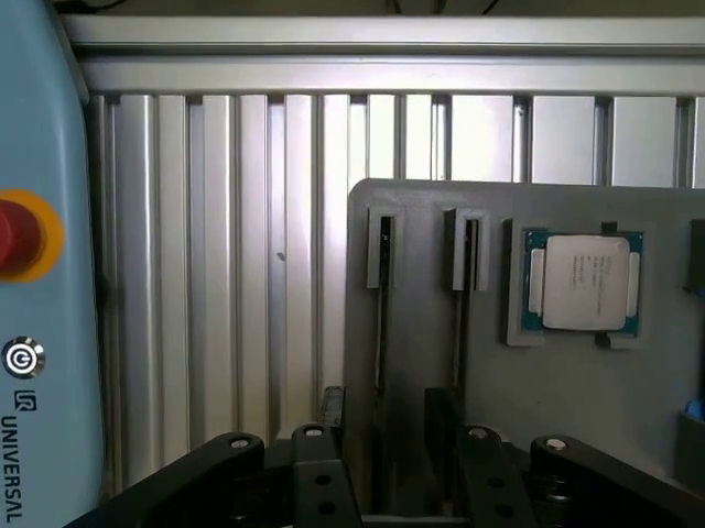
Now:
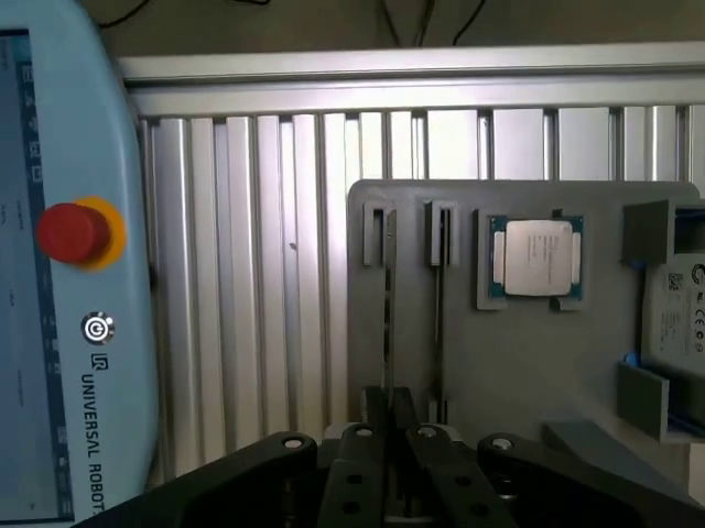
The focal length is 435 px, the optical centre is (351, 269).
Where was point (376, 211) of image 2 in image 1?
[384, 219]
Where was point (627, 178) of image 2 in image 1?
[695, 185]
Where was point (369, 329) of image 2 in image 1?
[371, 363]
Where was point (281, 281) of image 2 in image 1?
[265, 298]
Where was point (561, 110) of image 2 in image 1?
[616, 99]
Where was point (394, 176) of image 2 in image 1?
[408, 174]
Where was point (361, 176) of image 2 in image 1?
[367, 173]
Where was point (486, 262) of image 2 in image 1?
[520, 286]
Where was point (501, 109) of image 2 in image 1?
[543, 95]
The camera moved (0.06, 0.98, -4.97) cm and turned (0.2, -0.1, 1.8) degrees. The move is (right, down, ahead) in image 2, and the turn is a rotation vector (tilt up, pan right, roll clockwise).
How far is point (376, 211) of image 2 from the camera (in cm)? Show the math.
Same point in image 1: (384, 219)
Lens distortion: small
Without the rotation = (384, 219) rotated by (-0.2, 0.1, -1.8) degrees = (383, 220)
Disparity in y = 220 - 211 = 9 px, too small to triangulate
Estimated depth ~ 24.2 cm
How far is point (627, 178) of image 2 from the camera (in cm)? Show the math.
Same point in image 1: (695, 185)
Lens distortion: small
Without the rotation = (695, 185) rotated by (-0.2, 0.1, -1.8) degrees = (693, 176)
Disparity in x = 693 - 627 = 66 px
Pixels from centre = 693 - 351 = 342 px
Depth = (focal length * move right - pixels from centre * move ahead) / disparity = (435 * 0.06 - 342 * (-4.97)) / 66 = (26.1 - (-1699.74)) / 66 = 1725.84 / 66 = 26.1 cm
